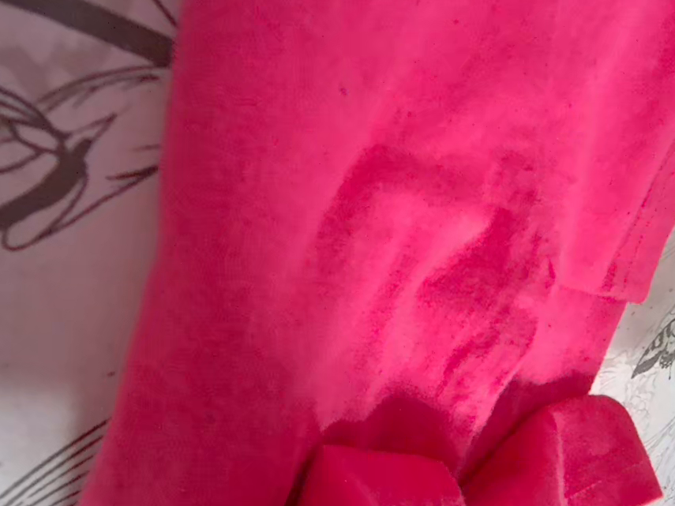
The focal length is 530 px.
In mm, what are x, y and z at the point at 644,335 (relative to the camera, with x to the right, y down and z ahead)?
(152, 38, 245)

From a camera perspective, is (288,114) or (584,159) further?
(584,159)

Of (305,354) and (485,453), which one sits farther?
(485,453)

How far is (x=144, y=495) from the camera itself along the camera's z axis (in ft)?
0.305

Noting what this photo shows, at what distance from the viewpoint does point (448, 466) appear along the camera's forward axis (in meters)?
0.141

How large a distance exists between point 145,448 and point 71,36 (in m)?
0.060

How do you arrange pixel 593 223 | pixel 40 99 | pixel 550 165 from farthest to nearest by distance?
pixel 593 223 → pixel 550 165 → pixel 40 99

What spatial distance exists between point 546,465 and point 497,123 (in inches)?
3.92

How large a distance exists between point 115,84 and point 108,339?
40 millimetres

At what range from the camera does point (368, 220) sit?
0.330ft

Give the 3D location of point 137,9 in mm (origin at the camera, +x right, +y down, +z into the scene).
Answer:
(-28, -33, 86)

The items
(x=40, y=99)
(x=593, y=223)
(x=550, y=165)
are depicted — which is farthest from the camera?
(x=593, y=223)

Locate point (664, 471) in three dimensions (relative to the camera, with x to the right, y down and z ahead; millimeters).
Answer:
(248, 155, 362)

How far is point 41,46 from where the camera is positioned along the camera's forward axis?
0.266 feet

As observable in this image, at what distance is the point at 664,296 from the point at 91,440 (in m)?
0.250

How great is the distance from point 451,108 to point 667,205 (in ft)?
0.364

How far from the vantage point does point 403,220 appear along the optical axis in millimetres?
105

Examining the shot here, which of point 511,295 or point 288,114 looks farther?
point 511,295

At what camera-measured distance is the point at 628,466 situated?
0.167 meters

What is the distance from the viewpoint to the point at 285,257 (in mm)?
93

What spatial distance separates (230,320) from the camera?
0.090 metres

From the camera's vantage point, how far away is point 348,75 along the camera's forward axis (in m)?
0.088

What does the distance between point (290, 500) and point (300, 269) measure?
0.165ft
